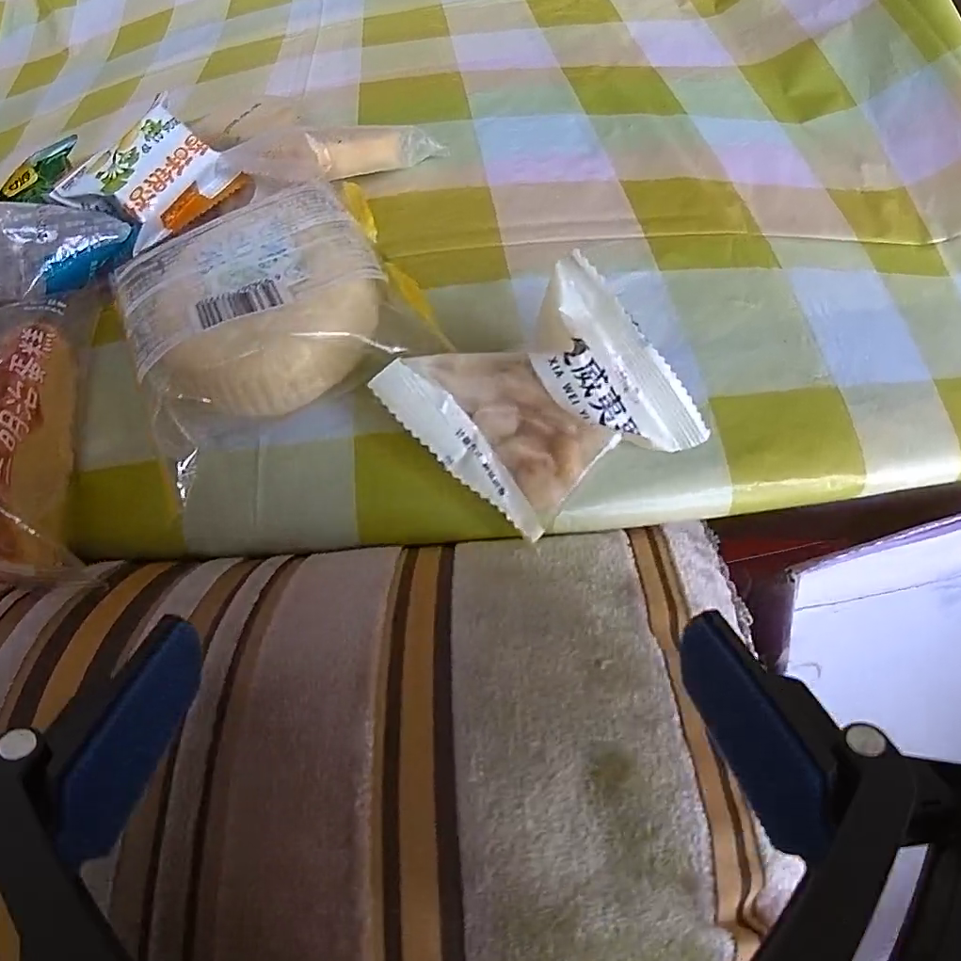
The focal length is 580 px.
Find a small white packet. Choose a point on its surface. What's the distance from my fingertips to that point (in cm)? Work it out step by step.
Where the fingertips would meet: pixel (447, 617), depth ≈ 12.9 cm
Small white packet: pixel (520, 426), depth ≈ 15.5 cm
Forward = object depth − fingertip depth = 15.5 − 12.9 = 2.6 cm
Right of the fingertips ≈ 2.0 cm
Down from the fingertips ≈ -4.5 cm
Total distance = √(forward² + right² + down²) = √(2.6² + 2.0² + (-4.5)²) = 5.6 cm
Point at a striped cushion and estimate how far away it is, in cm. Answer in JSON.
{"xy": [441, 812], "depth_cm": 9.5}
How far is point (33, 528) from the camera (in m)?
0.135
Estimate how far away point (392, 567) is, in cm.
15.2
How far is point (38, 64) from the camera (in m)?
0.348
